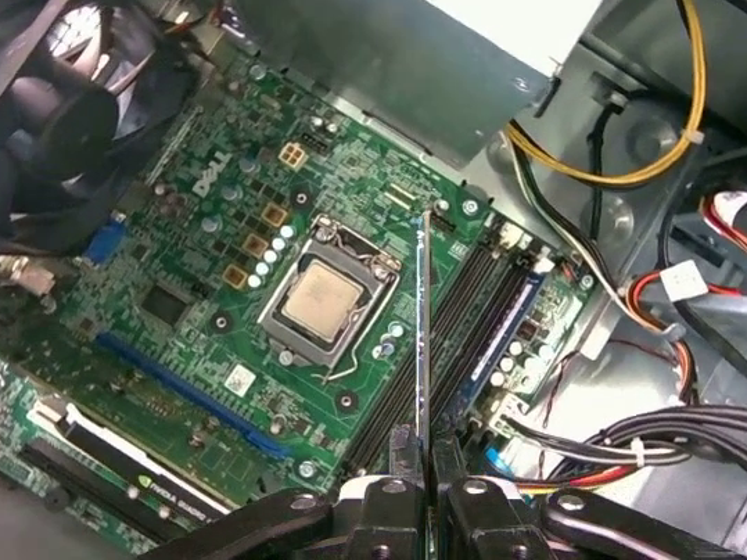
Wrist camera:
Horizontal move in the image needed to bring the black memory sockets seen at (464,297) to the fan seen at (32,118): left.
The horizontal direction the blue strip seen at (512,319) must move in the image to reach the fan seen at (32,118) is left.
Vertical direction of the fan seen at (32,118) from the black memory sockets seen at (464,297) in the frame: up
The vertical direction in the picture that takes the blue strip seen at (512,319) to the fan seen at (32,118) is up.
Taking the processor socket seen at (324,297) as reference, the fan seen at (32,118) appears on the left side in the photo.
